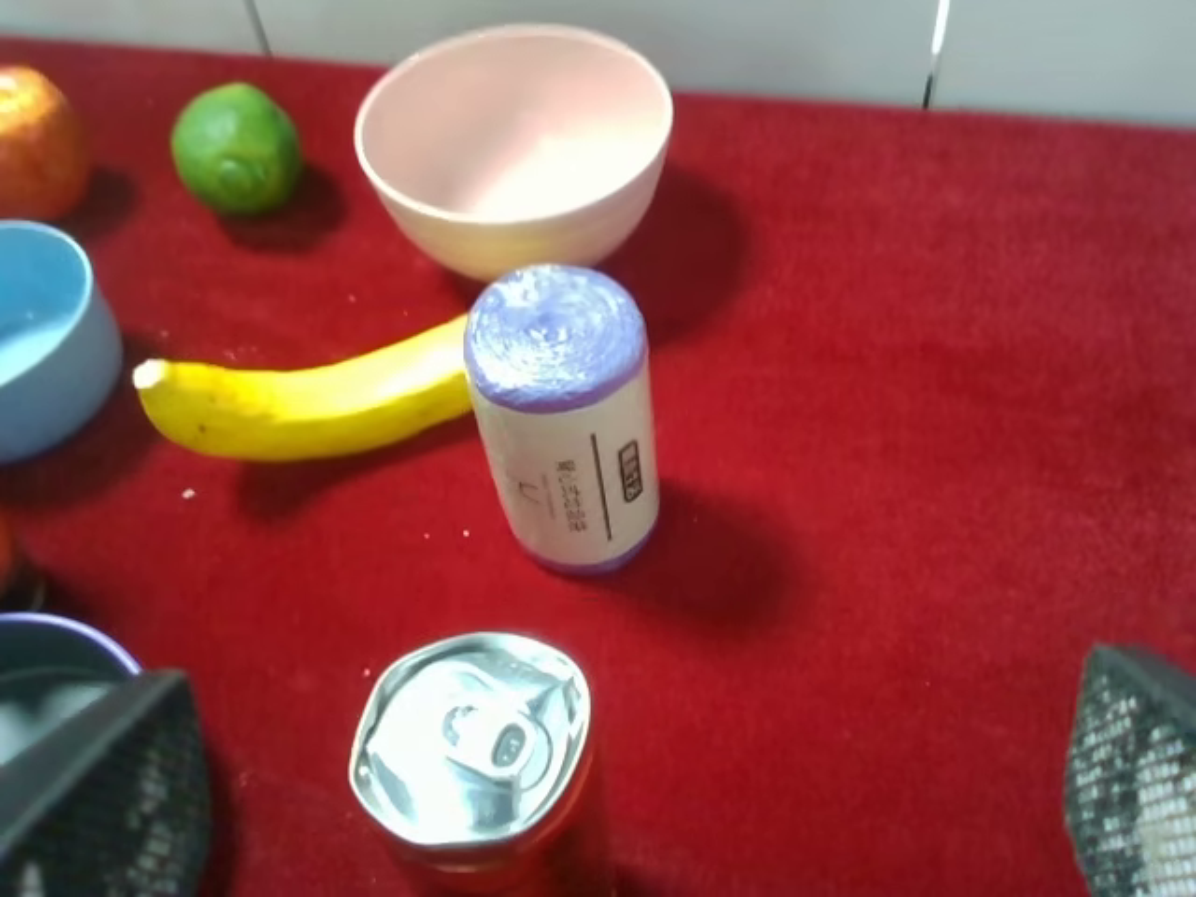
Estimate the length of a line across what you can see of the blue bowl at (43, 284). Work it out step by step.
Physical size ≈ 9.6 cm
Edges: (60, 232), (60, 440)
Size in the image = 440 - 232 = 208 px
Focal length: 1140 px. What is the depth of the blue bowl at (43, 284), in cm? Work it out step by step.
Depth = focal length · physical size / size in the image = 1140 · 9.6 / 208 = 52.6 cm
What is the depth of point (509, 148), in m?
0.606
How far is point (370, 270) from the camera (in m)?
0.581
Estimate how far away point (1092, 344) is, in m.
0.521
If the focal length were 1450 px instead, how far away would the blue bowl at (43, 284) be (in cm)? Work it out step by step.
Depth = focal length · physical size / size in the image = 1450 · 9.6 / 208 = 66.9 cm
